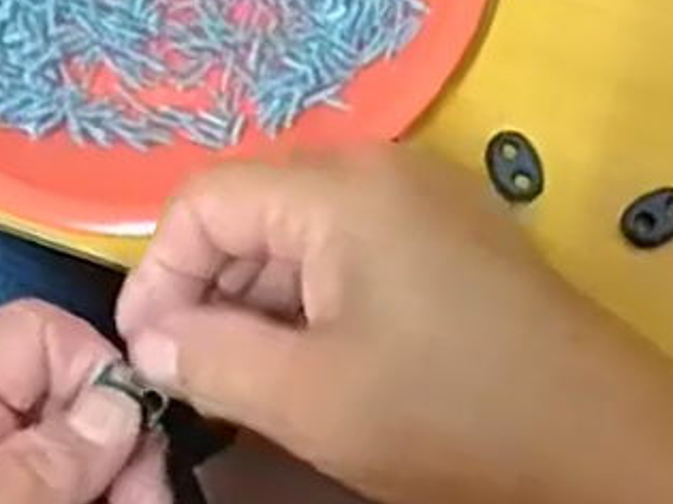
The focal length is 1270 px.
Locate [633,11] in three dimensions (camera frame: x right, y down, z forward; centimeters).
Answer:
(9.2, -7.4, 38.6)

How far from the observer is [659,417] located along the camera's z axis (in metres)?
0.246

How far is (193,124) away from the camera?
379mm

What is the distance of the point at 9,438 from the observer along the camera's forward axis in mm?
293

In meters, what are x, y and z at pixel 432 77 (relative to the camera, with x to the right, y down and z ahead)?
(0.028, -0.050, 0.360)

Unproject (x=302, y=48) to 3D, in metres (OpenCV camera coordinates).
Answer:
(-0.010, -0.061, 0.379)

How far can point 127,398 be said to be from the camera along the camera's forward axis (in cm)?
30.7

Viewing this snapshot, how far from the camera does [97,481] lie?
29.3 cm

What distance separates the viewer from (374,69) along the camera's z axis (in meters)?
0.369

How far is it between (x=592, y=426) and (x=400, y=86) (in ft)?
0.487

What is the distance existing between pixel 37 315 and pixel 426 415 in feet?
0.359

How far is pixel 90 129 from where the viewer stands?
377 millimetres

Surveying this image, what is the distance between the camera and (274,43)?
381mm

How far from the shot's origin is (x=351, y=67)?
37.4cm
